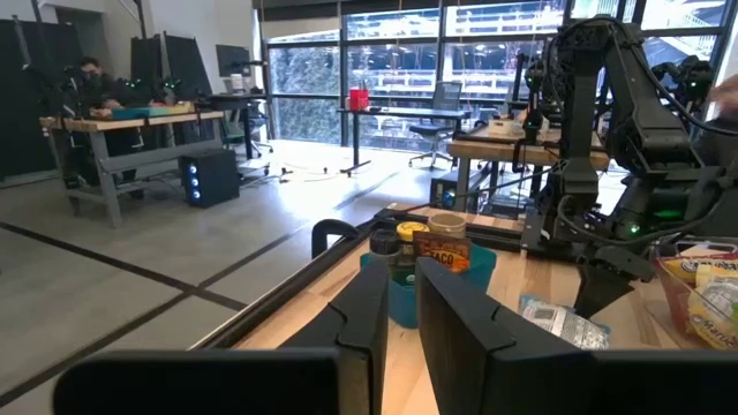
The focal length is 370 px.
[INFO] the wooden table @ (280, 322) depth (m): 0.52
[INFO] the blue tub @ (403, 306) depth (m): 0.50
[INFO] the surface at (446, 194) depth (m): 2.77
